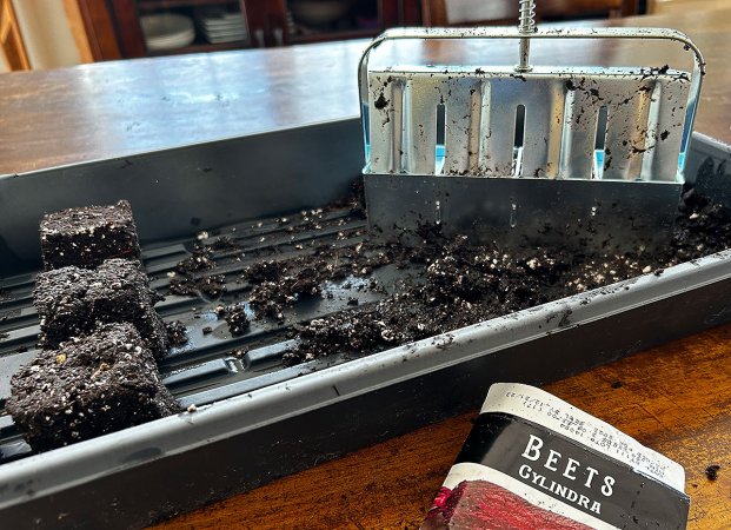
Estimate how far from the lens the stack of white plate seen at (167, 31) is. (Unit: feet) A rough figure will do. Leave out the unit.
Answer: 14
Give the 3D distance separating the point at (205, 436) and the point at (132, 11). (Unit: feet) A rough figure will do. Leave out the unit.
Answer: 9
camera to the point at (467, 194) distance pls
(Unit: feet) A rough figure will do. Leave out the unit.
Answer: 7
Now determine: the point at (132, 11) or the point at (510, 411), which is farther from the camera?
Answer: point at (132, 11)
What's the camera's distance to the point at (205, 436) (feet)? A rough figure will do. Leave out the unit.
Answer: 6
